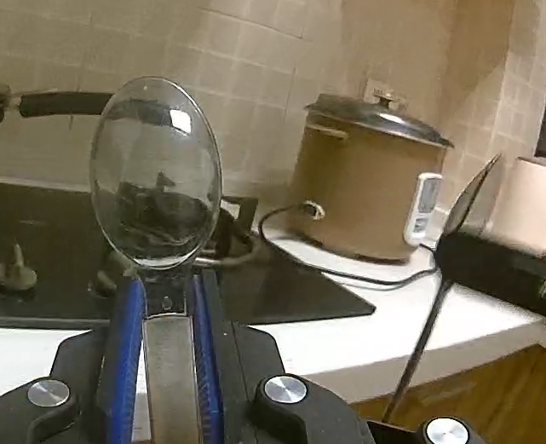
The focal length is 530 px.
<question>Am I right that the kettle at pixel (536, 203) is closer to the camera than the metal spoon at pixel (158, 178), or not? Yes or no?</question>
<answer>No.</answer>
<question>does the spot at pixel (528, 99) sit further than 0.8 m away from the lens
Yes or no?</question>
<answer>Yes.</answer>
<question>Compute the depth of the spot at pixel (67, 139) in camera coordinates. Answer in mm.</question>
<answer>839 mm.</answer>
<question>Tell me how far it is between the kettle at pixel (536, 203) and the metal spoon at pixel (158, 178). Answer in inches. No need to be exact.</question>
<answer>42 in.</answer>
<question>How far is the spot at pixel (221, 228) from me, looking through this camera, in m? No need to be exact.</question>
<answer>0.66 m.</answer>
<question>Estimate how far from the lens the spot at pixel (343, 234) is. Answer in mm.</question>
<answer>850 mm.</answer>
